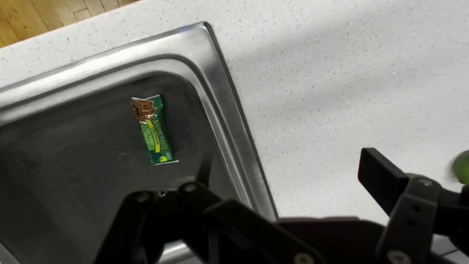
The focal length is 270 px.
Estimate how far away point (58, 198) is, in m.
0.525
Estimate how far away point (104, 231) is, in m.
0.579
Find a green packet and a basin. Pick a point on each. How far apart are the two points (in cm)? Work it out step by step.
Green packet: pixel (147, 106), depth ≈ 48.0 cm
Basin: pixel (74, 152), depth ≈ 49.5 cm
Difference across the image ≈ 16.2 cm
Depth difference = 49.5 - 48.0 = 1.5 cm
Total distance = √(difference across the image² + depth difference²) = √(16.2² + 1.5²) = 16.3 cm
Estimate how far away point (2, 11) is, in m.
1.029
